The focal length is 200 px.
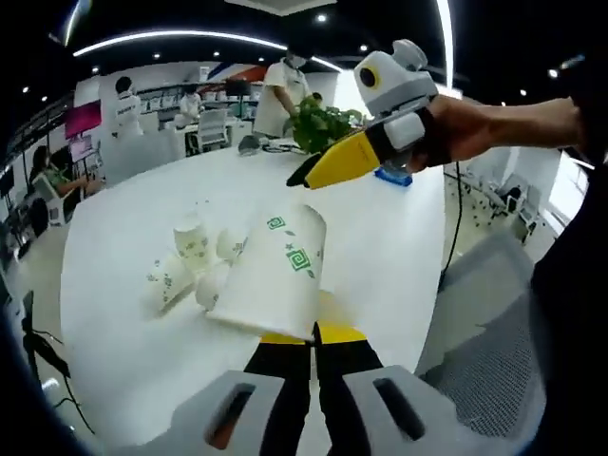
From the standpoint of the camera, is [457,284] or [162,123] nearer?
[457,284]

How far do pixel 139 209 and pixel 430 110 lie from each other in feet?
2.32

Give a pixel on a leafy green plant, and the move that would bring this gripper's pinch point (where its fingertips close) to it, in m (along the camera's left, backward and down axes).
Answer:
(323, 123), offset (-0.060, -0.585, -0.457)

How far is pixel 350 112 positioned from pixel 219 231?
28.30 inches

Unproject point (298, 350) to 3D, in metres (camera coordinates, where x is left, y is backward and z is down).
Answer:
(0.004, -0.079, 0.055)

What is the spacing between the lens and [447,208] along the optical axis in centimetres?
258.1

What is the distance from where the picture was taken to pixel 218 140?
103.56 inches

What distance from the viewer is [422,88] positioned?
13.3 cm

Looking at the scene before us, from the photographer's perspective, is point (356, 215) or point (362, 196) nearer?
point (356, 215)

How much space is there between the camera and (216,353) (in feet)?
0.66

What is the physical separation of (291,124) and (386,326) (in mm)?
817

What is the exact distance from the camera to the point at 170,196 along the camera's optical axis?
530 mm

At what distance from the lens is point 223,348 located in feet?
0.69

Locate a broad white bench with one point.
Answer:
(123, 247)

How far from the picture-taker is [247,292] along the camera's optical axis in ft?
0.29

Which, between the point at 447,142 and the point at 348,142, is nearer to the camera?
the point at 348,142

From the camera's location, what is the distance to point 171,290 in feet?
0.75

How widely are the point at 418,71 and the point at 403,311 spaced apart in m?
0.33

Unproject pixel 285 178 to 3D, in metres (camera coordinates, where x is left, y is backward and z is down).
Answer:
(0.083, -0.701, -0.179)
